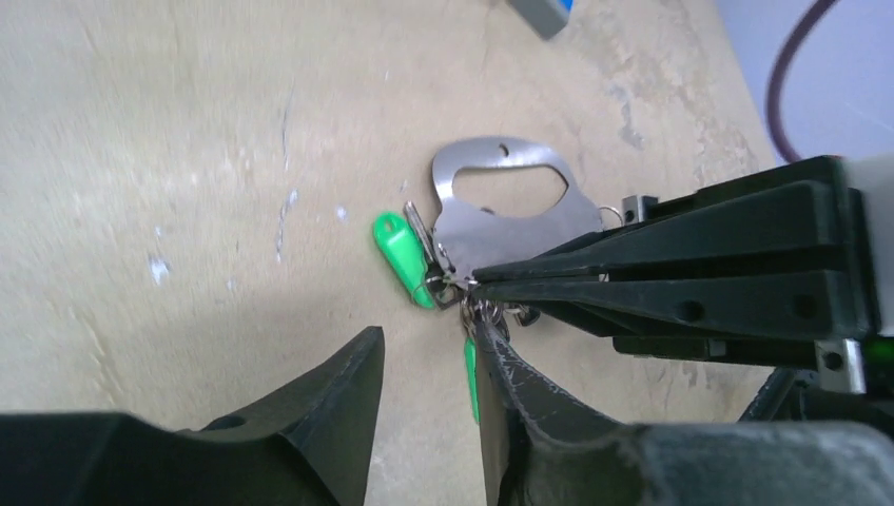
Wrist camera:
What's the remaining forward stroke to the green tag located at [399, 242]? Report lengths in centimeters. 5.8 cm
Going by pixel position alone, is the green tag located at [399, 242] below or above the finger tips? above
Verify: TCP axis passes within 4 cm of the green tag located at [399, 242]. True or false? true
